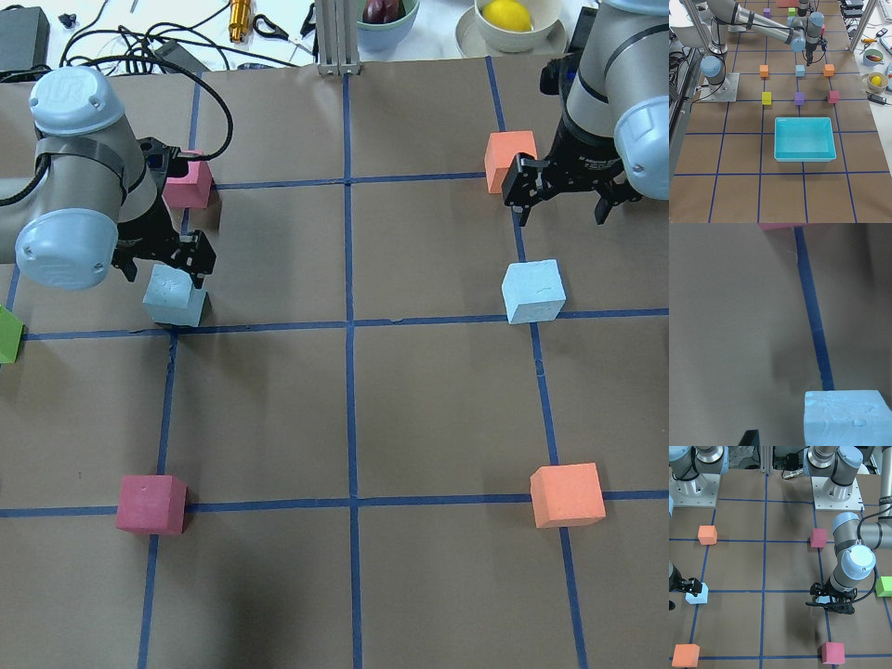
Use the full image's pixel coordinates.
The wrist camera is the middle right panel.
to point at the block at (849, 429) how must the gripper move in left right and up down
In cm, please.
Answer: right 1.0 and up 0.8
